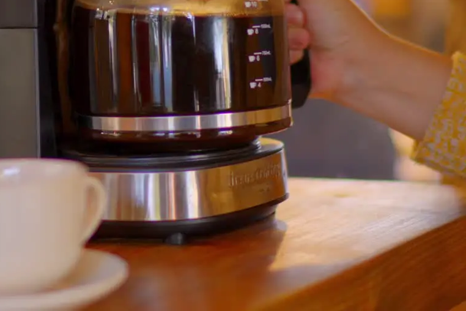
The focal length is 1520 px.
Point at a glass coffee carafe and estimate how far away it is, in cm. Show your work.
Location: (178, 48)
Opposite edges: (71, 60), (285, 35)
Apparent size = √((285 - 71)² + (60 - 35)²) = 215 px
Actual size ≈ 14.9 cm
Depth = focal length × actual size / apparent size = 1520 × 14.9 / 215 = 105.3 cm
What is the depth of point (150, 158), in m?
1.04
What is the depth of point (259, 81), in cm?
105.6
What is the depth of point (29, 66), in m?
1.07
